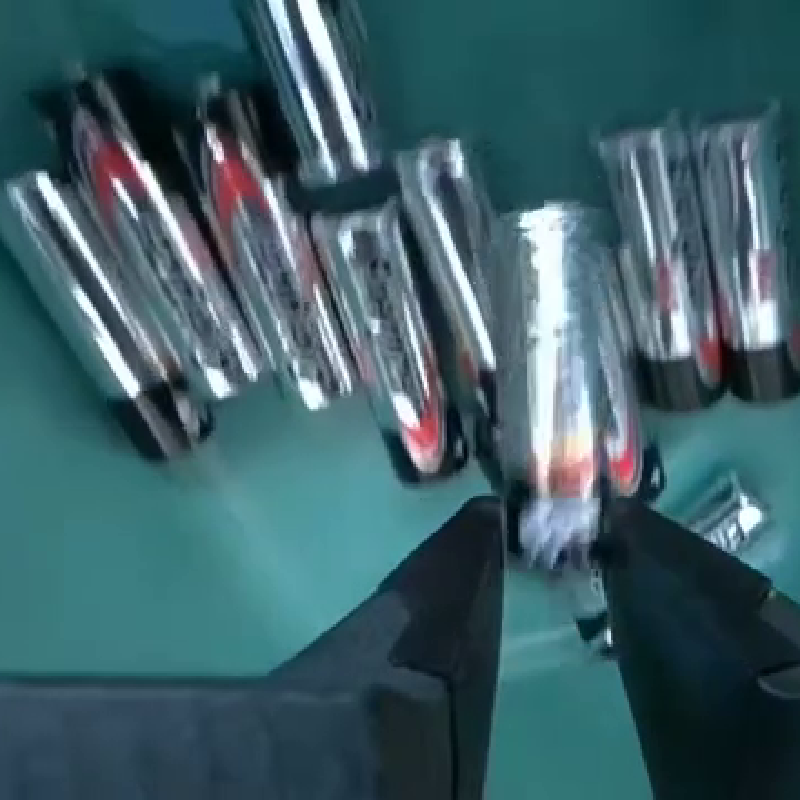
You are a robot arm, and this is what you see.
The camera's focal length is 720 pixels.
Q: I want to know the distance between the gripper fingertips and the silvery battery at pixel (x=361, y=241). (in mm)
A: 52 mm
Q: Check whether the small battery at pixel (x=741, y=156) sits less than 98 mm away from the jaw tips. Answer yes or no.
A: yes
Q: Give me the in-plane correction for aiming the gripper at the copper-tipped battery at pixel (x=261, y=232). (in mm)
A: 44 mm to the left; 44 mm up
Q: Give the up/down error between the gripper's forward axis and the teal bin at pixel (x=183, y=570), measured in the wrist camera view. (in mm)
A: 21 mm down
Q: Tell me whether the teal bin at pixel (x=183, y=570) sits left of the fingers. Answer yes or no.
A: yes
